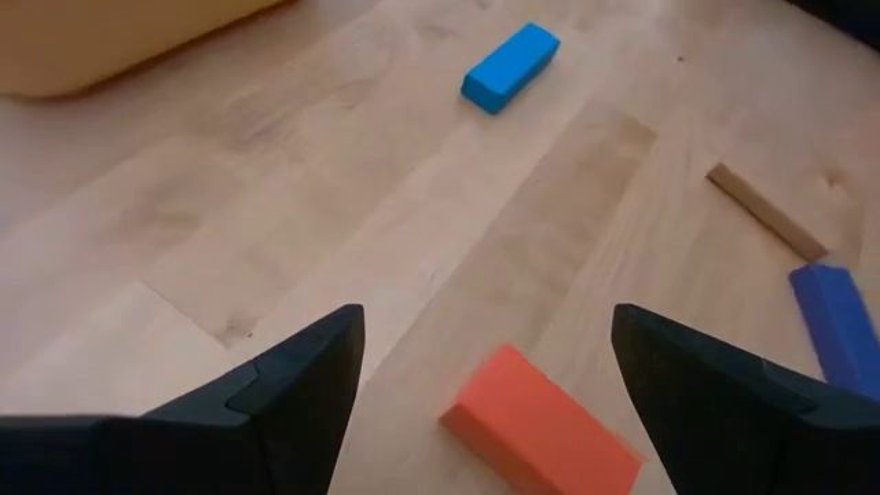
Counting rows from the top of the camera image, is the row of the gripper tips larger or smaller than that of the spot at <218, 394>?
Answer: smaller
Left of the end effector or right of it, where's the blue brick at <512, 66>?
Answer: right
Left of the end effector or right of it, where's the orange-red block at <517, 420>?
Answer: right
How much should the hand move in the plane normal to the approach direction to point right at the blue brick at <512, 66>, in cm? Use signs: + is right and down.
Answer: (2.8, -6.8)
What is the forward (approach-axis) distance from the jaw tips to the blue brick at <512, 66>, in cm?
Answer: 18.0
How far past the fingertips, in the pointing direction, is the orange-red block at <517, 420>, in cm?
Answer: 2.1
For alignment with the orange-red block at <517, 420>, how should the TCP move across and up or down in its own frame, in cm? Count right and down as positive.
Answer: (1.4, 4.5)
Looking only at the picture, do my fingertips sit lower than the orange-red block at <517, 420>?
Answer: no
